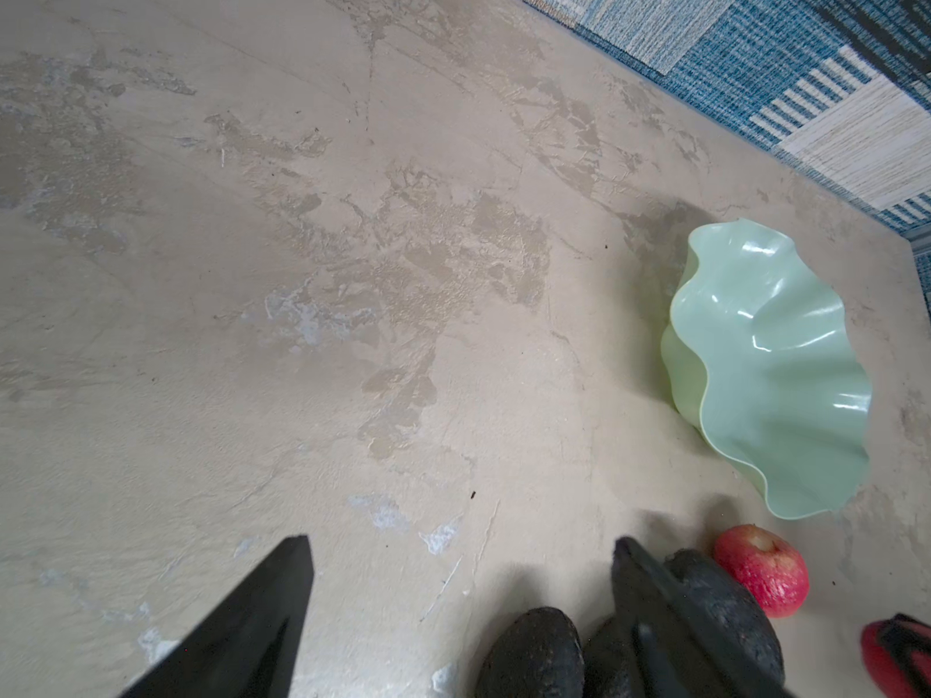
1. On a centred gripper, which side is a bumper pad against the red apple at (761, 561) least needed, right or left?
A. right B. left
B
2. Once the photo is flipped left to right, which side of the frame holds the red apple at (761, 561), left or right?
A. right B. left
B
